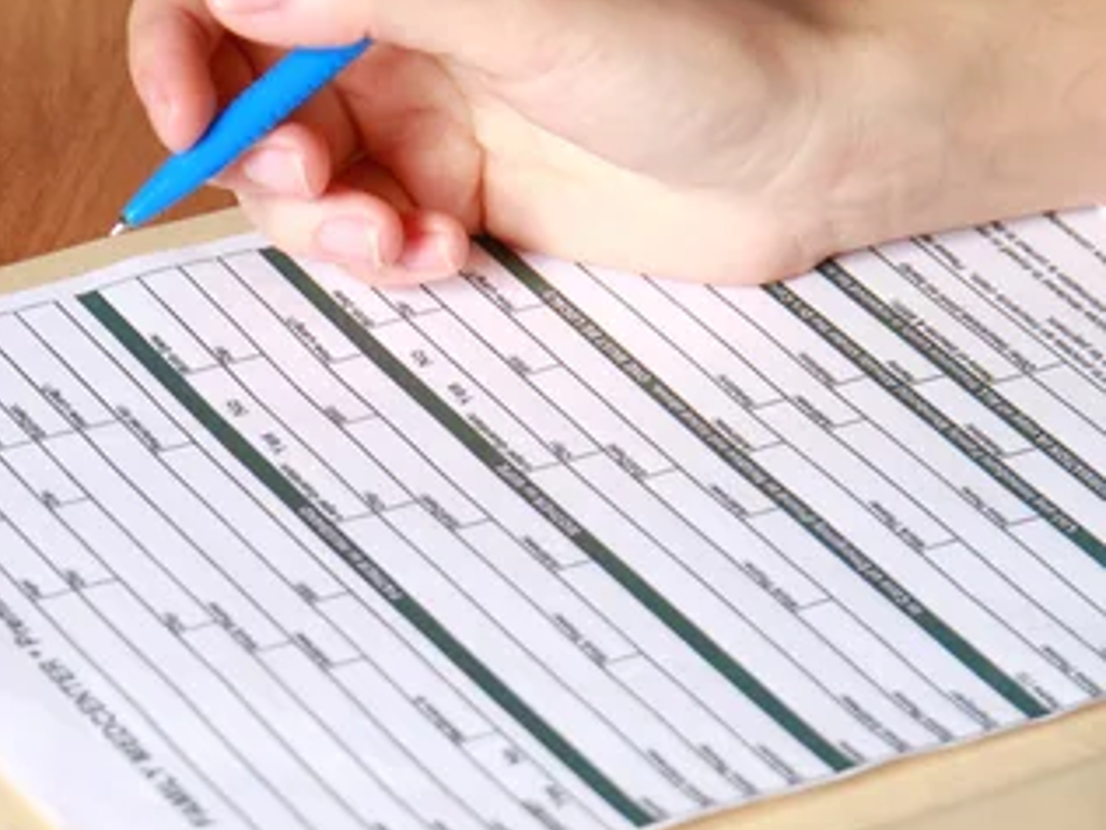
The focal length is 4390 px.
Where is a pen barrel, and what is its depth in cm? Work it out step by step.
Pixel: (239, 127)
Edge pixels: (127, 222), (362, 43)
Size in the image = √((362 − 127)² + (222 − 43)²) = 295 px
Actual size ≈ 5.5 cm
Depth = focal length × actual size ÷ size in the image = 4390 × 5.5 ÷ 295 = 81.8 cm
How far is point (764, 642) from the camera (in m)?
0.742
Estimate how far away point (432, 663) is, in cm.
72.9
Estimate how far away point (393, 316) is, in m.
0.818
